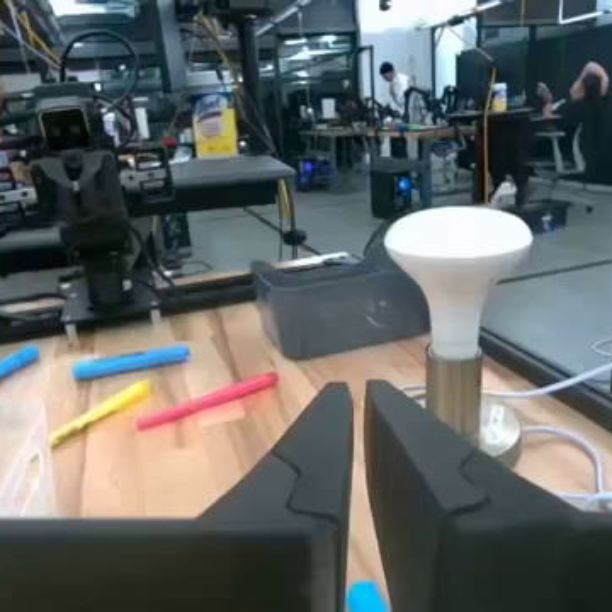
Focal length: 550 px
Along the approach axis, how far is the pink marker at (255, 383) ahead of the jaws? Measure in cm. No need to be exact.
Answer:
Approx. 37 centimeters
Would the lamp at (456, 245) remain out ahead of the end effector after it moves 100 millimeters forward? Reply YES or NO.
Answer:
YES
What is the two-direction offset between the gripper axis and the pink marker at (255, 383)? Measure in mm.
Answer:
Left: 59 millimeters / down: 194 millimeters
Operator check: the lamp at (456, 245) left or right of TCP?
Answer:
Right
